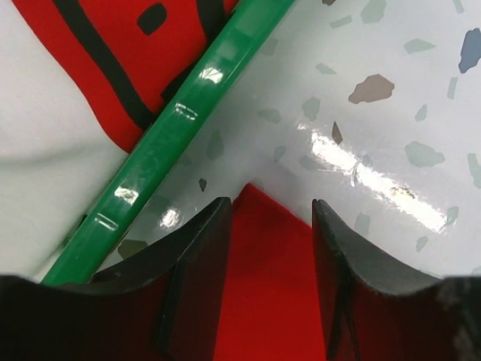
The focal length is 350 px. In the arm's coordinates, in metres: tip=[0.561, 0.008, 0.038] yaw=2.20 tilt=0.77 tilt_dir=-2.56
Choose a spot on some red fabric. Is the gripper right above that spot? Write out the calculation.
Red fabric: at (271, 311)
Spot straight below the gripper: (270, 196)
Gap right in the image ~ 0.000 m
Gap up in the image ~ -0.059 m
Image right, in the arm's axes = (cos(yaw), sin(yaw)) = (cos(2.20), sin(2.20)) = (-0.589, 0.808)
Image up, in the arm's axes = (-sin(yaw), cos(yaw)) = (-0.808, -0.589)
Move = gap right * image right + gap up * image up = 0.000 * (-0.589, 0.808) + (-0.059) * (-0.808, -0.589) = (0.048, 0.035) m
Target = tip + move = (0.561, 0.008) + (0.048, 0.035) = (0.609, 0.043) m
Distance to move = sqrt(0.048**2 + 0.035**2) = 0.059 m
Lined up (within 0.02 m)? 0.059 >= 0.02, so no
